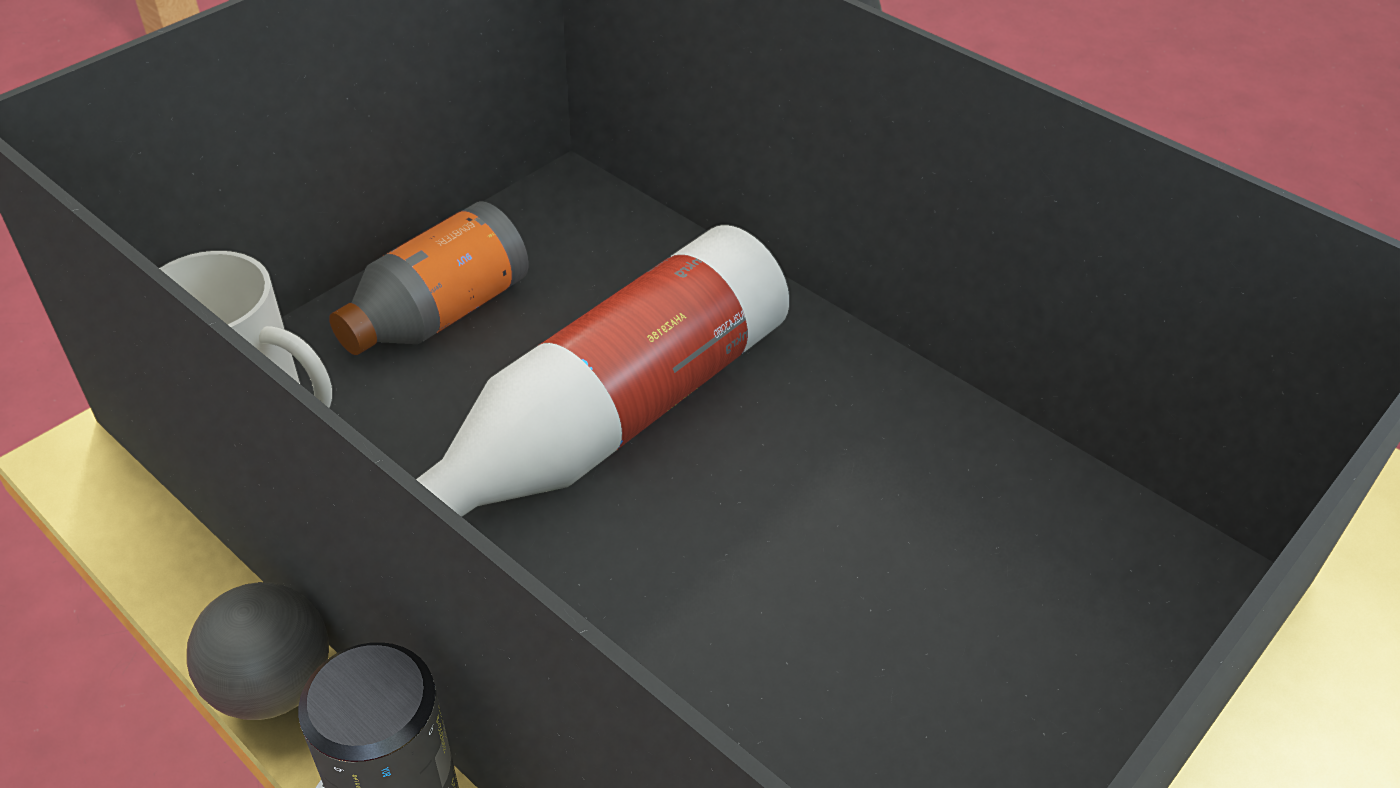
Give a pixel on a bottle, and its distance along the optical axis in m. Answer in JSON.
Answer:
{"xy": [613, 372], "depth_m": 0.719}

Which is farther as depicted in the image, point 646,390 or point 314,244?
point 314,244

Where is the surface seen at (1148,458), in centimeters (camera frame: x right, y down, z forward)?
(26.2, 3.8, 74.6)

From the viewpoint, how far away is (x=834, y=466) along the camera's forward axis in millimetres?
765

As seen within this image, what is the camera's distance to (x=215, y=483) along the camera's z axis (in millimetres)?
657

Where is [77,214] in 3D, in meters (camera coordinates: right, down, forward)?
(-0.278, -0.080, 0.571)

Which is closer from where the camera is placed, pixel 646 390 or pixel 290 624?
pixel 290 624

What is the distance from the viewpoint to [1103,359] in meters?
0.729

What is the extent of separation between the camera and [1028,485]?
75.8 cm

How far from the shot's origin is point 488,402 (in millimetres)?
704

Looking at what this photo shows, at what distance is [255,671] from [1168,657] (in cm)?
46.3

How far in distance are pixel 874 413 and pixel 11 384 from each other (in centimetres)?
133.4

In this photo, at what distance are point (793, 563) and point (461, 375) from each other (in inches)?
9.82

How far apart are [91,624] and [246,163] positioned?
863 mm

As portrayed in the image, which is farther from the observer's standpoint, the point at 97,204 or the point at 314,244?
the point at 314,244

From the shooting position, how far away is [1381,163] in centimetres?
208.9

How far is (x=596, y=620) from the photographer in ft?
2.247

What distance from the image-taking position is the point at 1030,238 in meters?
0.719
